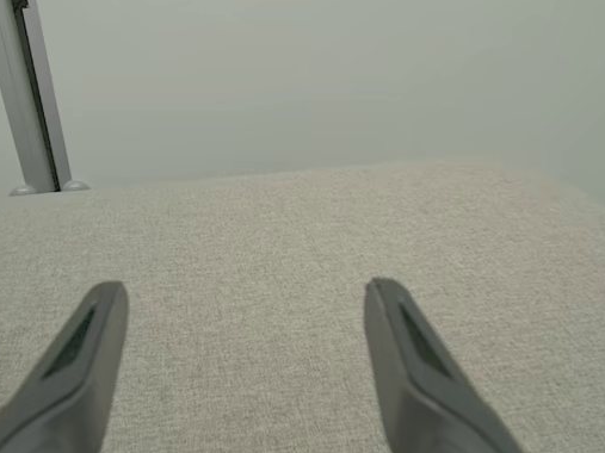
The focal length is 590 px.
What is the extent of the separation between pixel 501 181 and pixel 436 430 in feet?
1.50

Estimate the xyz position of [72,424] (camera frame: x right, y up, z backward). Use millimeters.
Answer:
(-31, -27, -76)

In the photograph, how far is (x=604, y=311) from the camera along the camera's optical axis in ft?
1.09

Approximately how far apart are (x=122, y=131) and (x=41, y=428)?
0.78 m

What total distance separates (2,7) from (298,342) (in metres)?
0.64

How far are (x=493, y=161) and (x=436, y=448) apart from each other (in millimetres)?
522

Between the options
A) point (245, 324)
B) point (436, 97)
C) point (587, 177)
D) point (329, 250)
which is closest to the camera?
point (245, 324)

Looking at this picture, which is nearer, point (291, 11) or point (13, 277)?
point (13, 277)

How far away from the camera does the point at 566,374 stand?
28.4 cm

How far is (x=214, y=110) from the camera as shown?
81.9 centimetres

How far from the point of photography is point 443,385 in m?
0.08

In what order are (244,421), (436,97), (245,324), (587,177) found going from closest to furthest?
(244,421) → (245,324) → (436,97) → (587,177)

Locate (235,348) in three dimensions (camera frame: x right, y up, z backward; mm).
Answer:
(-33, -60, -286)

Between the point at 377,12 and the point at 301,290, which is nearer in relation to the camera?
the point at 301,290

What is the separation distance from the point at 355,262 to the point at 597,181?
0.79 m

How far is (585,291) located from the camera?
34.9cm

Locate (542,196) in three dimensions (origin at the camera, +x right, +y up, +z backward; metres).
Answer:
(0.184, 0.023, -0.484)

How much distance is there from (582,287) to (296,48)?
0.55 m

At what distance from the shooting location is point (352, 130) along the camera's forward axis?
88.0 centimetres

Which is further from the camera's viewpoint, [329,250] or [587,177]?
[587,177]

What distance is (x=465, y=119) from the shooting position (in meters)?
0.91

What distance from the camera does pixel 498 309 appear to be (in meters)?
0.33

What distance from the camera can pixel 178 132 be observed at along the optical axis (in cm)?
82.2
